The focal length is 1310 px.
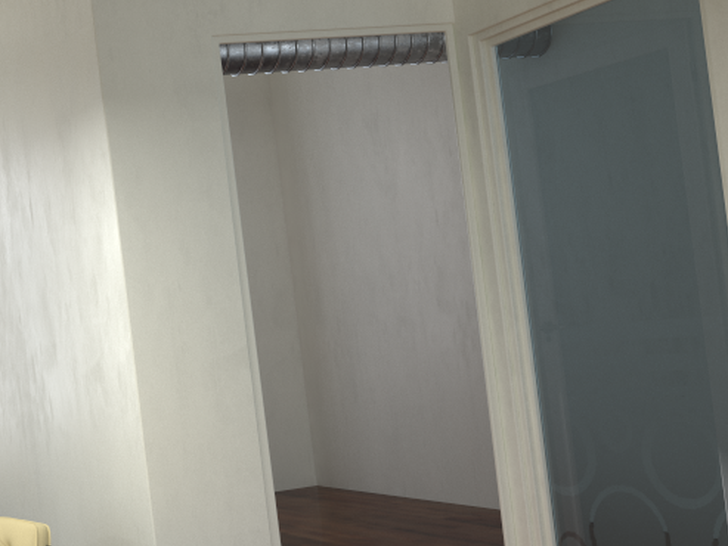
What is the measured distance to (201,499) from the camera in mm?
5676

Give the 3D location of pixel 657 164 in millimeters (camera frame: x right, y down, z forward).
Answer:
(1084, -415, 5727)

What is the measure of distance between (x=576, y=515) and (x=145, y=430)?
6.43ft

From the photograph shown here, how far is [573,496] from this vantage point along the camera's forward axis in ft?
20.6

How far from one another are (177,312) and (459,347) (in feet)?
20.4

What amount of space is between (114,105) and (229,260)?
33.3 inches

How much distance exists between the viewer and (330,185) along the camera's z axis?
1316 cm

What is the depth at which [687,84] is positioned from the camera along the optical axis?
5.57 metres

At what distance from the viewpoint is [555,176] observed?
20.4 ft

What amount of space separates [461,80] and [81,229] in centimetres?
190

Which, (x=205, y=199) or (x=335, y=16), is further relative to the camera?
(x=335, y=16)

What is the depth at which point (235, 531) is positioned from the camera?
5.75 metres

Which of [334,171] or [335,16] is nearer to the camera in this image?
[335,16]

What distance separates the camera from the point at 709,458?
5.64 metres

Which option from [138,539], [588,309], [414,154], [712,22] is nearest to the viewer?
[712,22]

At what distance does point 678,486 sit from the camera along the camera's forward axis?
18.9ft

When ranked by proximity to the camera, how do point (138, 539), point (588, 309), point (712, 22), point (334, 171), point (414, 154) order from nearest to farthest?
point (712, 22) → point (138, 539) → point (588, 309) → point (414, 154) → point (334, 171)

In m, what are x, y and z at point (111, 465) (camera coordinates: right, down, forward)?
(-1.10, 0.87, 5.89)

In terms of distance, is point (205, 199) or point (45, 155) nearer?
point (205, 199)

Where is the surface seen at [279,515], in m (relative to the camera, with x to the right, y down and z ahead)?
(-0.71, 2.16, 11.94)

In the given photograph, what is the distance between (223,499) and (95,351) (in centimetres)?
89

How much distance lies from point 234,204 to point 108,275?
0.63 meters

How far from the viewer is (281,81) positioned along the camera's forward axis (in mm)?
13761
